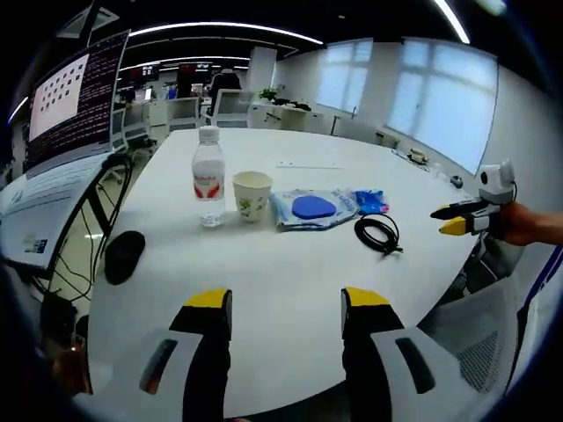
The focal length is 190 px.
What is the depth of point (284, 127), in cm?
361.3
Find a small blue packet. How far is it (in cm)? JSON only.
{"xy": [371, 202], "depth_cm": 49.5}
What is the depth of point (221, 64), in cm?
452.2
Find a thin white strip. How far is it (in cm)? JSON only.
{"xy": [305, 163], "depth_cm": 67.1}
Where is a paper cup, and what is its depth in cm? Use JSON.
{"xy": [252, 195], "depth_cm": 31.3}
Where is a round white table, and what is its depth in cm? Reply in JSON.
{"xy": [290, 281], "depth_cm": 26.0}
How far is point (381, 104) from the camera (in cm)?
247.1
